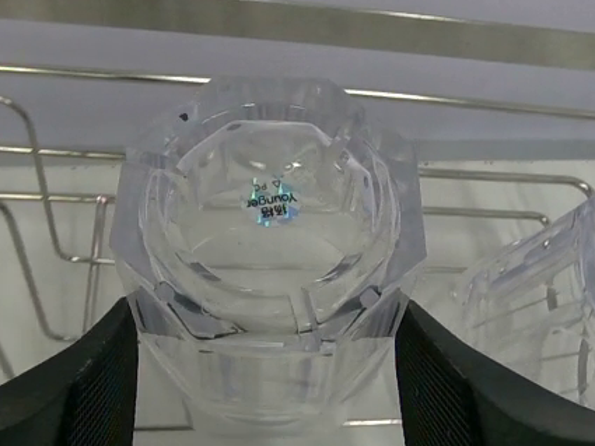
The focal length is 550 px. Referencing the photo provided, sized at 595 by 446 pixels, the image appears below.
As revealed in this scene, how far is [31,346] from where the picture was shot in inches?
7.89

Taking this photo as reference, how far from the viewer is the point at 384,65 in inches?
9.86

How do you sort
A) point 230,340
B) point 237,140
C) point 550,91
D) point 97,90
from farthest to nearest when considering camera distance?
point 550,91, point 97,90, point 237,140, point 230,340

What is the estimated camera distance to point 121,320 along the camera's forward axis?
123 mm

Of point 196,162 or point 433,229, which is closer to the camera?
point 196,162

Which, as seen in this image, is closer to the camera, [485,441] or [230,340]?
[485,441]

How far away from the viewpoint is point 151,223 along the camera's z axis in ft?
0.38

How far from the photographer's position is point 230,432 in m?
0.20

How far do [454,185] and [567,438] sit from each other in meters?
0.23

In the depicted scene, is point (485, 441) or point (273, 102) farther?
point (273, 102)

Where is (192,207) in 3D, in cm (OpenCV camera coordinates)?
(-2.5, -0.4, 13.0)

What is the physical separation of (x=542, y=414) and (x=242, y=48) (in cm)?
19.8

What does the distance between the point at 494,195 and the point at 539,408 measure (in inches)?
8.49

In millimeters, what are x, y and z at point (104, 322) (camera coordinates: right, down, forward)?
(-44, 23, 124)

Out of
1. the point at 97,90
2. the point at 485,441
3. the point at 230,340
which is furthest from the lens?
the point at 97,90

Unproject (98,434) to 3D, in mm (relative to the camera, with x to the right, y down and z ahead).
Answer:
(-36, 38, 96)

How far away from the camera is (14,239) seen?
0.724 ft

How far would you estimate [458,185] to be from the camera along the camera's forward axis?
0.919 feet

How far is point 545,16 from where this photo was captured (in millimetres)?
238

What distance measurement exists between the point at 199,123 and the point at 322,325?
5.4 cm

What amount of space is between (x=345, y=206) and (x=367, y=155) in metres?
0.01

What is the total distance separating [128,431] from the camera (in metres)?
0.12

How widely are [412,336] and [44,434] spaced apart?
0.262 ft
